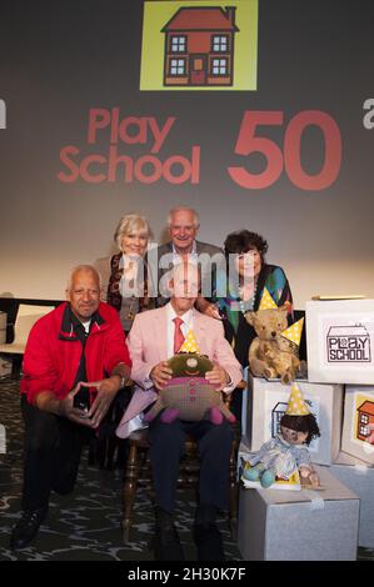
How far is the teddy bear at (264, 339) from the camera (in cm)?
280.5
